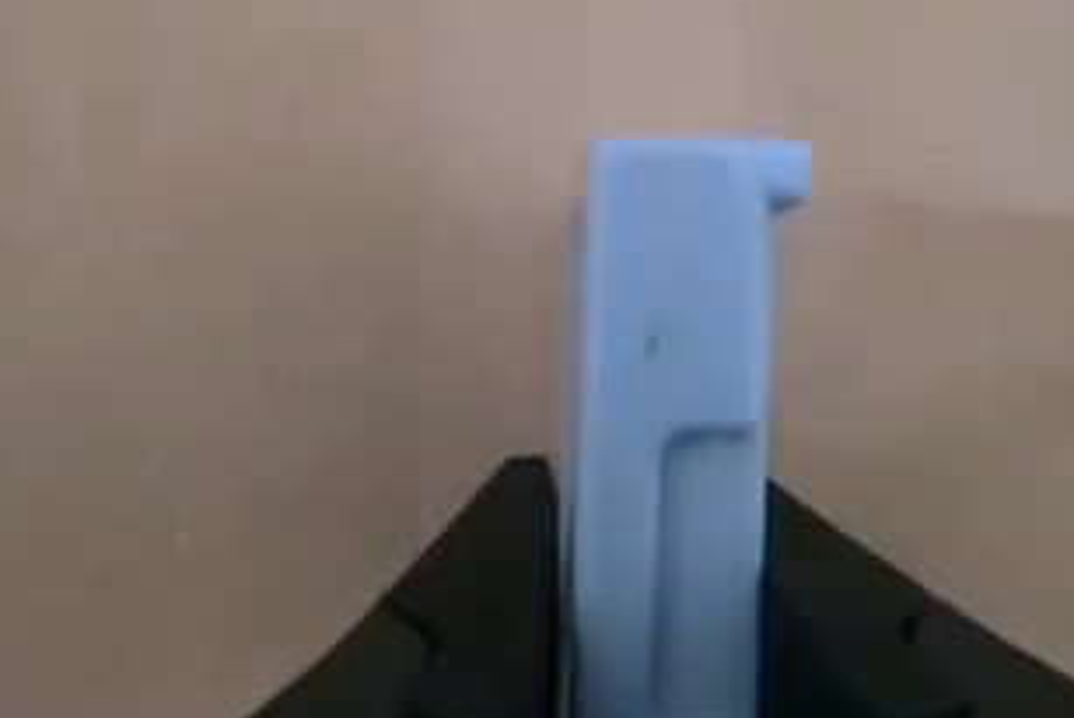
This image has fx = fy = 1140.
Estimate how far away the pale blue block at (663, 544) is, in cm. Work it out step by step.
Physical span ≈ 1.5 cm
Endpoints: (560, 535), (762, 553)
Apparent span = √((762 − 560)² + (553 − 535)²) = 203 px
Distance = focal length × physical span / apparent span = 1140 × 1.5 / 203 = 8.4 cm
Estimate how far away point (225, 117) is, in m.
0.116
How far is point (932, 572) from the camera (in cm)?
12.5
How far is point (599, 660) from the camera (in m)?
0.078
